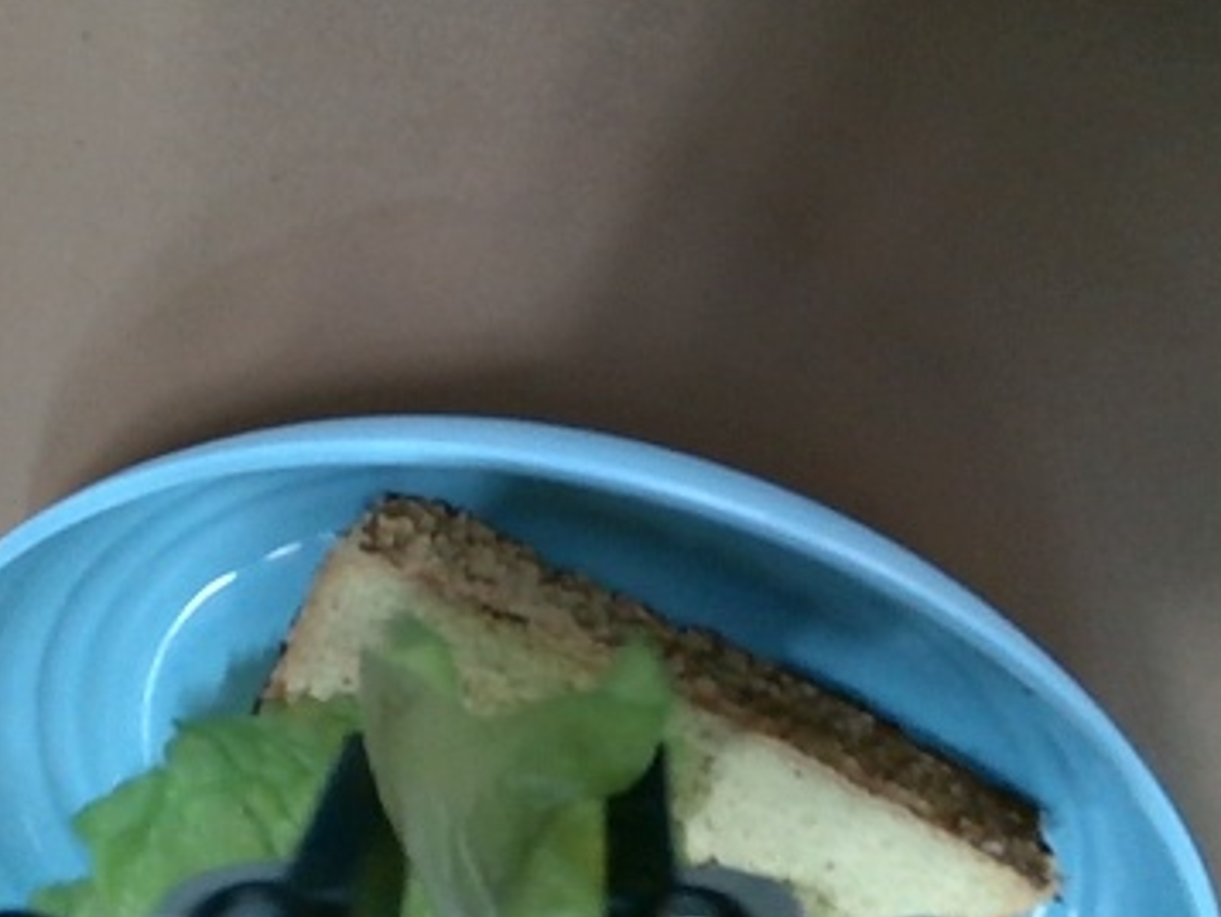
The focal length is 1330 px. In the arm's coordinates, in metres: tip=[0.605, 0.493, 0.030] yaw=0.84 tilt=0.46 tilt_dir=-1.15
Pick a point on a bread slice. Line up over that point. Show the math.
Bread slice: pixel (805, 792)
Where the gripper would land: (509, 819)
Error right in the image ≈ 0.036 m
Error up in the image ≈ -0.008 m, ignoring height (the point only appears above the landing spot because of the viewpoint)
Image right, in the arm's axes = (cos(yaw), sin(yaw)) = (cos(0.84), sin(0.84)) = (0.667, 0.745)
Image up, in the arm's axes = (-sin(yaw), cos(yaw)) = (-0.745, 0.667)
Move = error right × image right + error up × image up = 0.036 × (0.667, 0.745) + (-0.008) × (-0.745, 0.667) = (0.030, 0.021) m
New position = tip + move = (0.605, 0.493) + (0.030, 0.021) = (0.635, 0.514) m
Distance to move = √(0.030² + 0.021²) = 0.037 m
Lined up before the move (within 0.02 m)? 0.037 ≥ 0.02, so no
